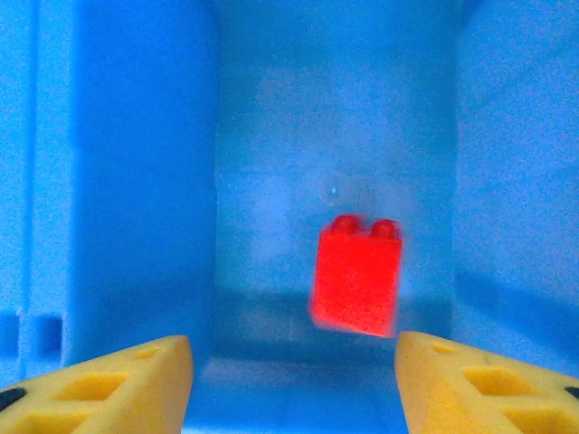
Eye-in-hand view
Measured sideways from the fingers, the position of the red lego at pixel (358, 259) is 0.03 m right.
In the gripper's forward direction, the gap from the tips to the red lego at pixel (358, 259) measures 0.06 m.
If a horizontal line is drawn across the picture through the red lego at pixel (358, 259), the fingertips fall below it.
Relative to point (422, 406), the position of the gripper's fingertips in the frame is higher.
